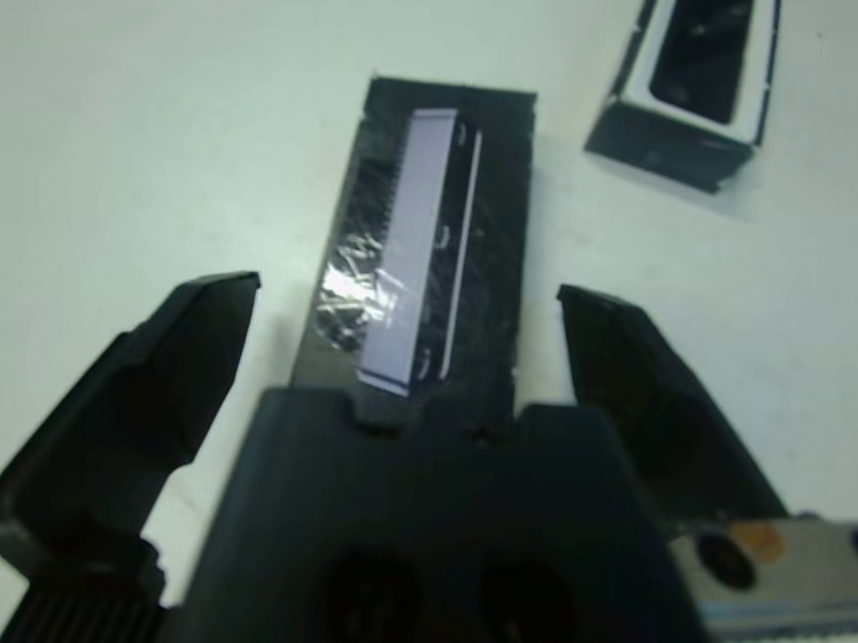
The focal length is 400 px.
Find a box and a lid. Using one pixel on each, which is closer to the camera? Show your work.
Box: pixel (700, 83), depth ≈ 14.0 cm
Lid: pixel (428, 252), depth ≈ 11.4 cm
Comparison: 11.4 < 14.0
Answer: lid
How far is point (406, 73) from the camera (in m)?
0.16
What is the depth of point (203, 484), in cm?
11.9
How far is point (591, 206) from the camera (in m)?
0.14
